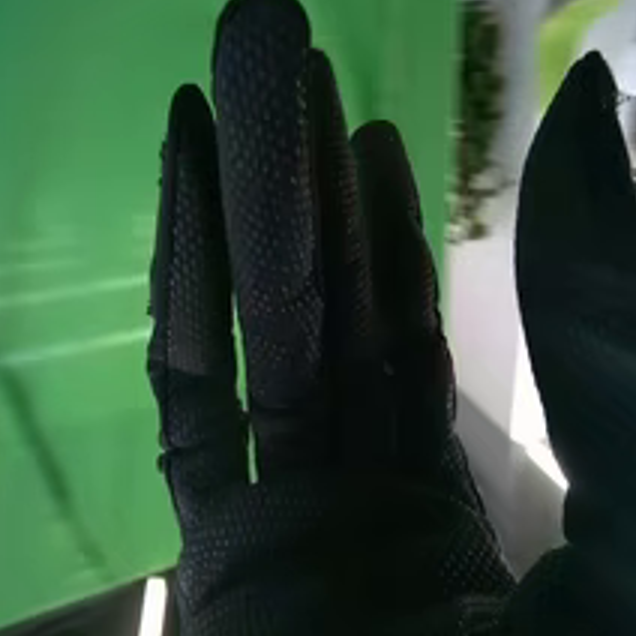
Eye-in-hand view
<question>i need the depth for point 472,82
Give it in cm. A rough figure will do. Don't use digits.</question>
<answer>two hundred fifty-four centimetres</answer>
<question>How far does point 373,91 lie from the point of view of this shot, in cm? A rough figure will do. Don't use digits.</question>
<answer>one hundred seventeen centimetres</answer>
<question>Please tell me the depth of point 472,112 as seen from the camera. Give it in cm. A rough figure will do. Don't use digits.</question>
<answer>two hundred fifty-eight centimetres</answer>
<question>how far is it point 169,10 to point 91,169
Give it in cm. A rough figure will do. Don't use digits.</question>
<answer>thirty-seven centimetres</answer>
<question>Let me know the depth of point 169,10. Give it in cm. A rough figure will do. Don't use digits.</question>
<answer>one hundred three centimetres</answer>
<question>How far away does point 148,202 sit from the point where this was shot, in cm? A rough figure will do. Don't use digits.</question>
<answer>one hundred twelve centimetres</answer>
